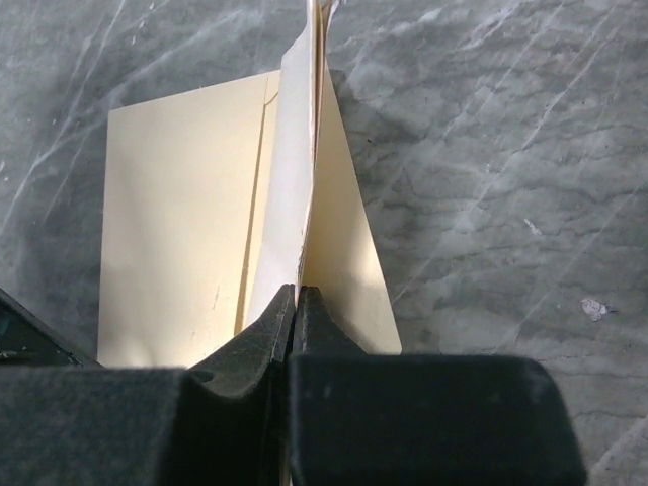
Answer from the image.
What's the distance from my viewpoint to the surface at column 401, row 70 (m)? Leave out the unit. 0.165
Need depth of the surface at column 399, row 233 from the camera. Use m. Leave out the unit. 0.159
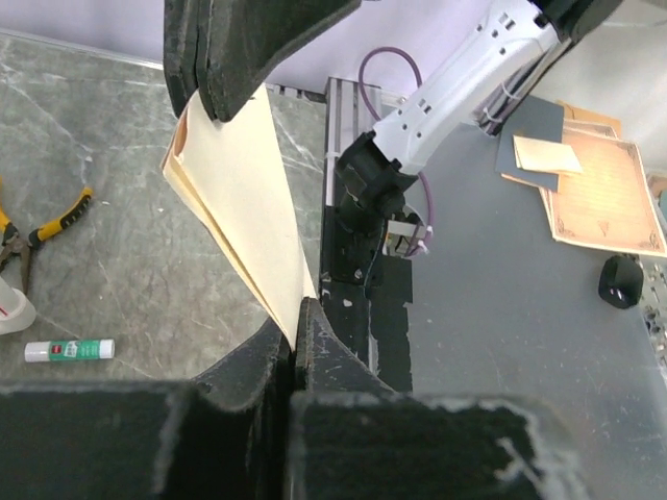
What's the distance from my viewpoint to the surface at column 4, row 145 (m)? Leave out the unit. 0.561
Need depth of the surface at column 213, row 354 from the camera. Use m. Leave out the unit. 0.502
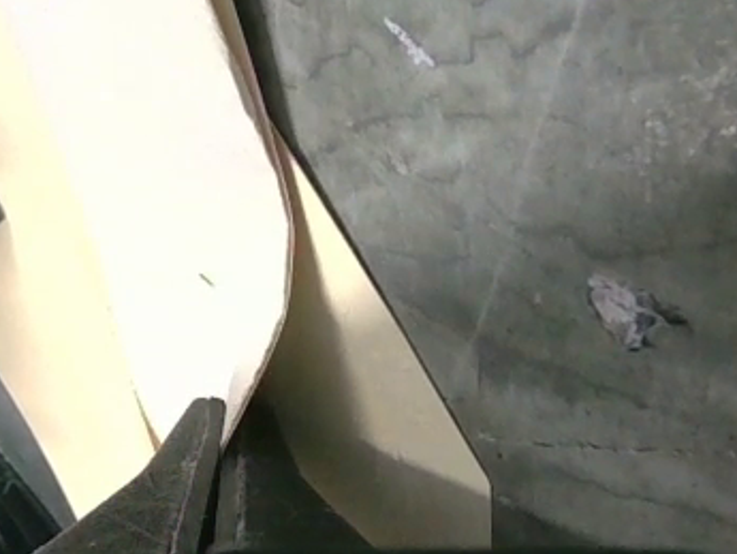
What's the distance from my viewpoint to the surface at column 131, row 33 (m)? Leave out the unit. 0.122
Need depth of the surface at column 406, row 197 from the camera. Use m. Leave out the unit. 0.096
